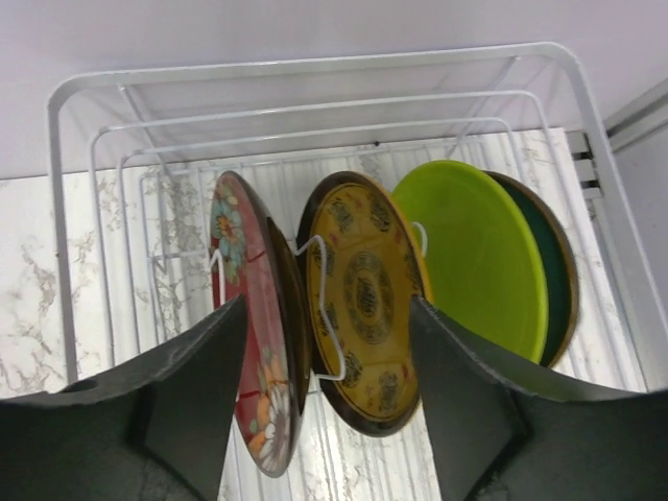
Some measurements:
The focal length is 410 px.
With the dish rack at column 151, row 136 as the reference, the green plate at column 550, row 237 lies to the right in the picture.
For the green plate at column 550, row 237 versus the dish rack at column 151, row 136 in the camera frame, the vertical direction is down.
